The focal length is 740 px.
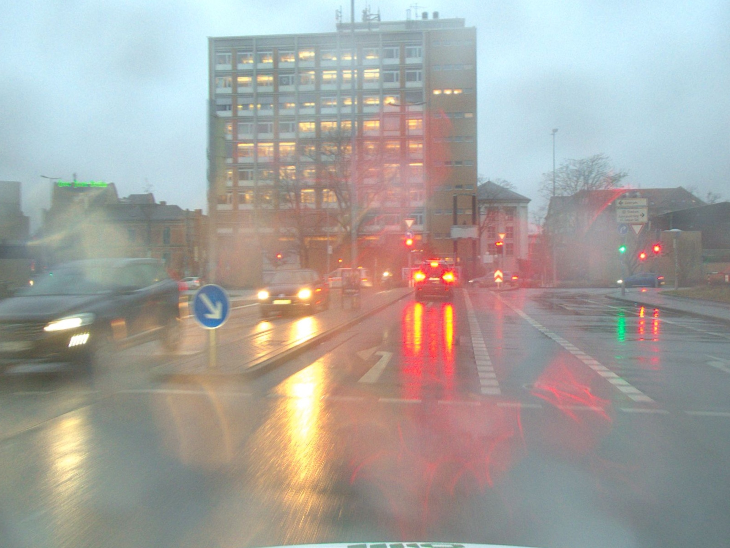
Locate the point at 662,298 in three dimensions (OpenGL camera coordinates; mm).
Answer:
(16541, -1306, -41099)

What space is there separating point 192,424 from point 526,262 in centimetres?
4213

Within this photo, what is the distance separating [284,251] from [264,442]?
255 centimetres

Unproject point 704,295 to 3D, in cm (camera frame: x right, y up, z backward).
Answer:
(1570, -97, -3414)

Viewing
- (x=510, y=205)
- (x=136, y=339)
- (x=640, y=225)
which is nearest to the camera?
(x=136, y=339)

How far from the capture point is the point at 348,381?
10.3 m

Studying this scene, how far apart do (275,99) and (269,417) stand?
4.20 m

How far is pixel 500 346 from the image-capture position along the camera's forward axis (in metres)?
53.3

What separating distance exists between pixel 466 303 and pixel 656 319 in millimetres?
13388

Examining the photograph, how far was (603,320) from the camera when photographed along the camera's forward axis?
42.0m

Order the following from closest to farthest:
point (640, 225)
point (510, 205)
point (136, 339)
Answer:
point (136, 339), point (640, 225), point (510, 205)

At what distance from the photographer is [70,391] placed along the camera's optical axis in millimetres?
9777

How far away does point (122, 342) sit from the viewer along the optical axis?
33.0ft

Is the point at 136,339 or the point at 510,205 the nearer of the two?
the point at 136,339

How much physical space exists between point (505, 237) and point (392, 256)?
8.59 meters

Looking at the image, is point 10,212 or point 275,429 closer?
point 275,429

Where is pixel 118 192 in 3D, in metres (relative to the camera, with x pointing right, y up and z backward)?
(-3.32, 1.05, -9.97)

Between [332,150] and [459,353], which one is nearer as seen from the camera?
[332,150]

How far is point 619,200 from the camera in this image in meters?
41.7

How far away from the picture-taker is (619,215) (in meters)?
41.6

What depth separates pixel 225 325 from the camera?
10329 mm

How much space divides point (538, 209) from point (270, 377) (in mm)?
34917

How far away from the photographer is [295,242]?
10436 mm
